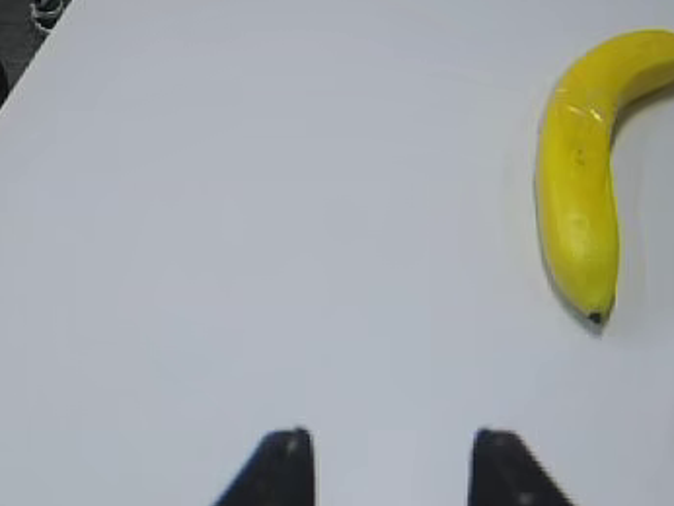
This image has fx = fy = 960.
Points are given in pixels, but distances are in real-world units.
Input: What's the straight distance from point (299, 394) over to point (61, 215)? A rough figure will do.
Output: Estimated: 15 centimetres.
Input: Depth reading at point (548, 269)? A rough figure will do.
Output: Point (548, 269) sits about 39 centimetres away.
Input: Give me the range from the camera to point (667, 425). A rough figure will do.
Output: Somewhere near 34 centimetres.
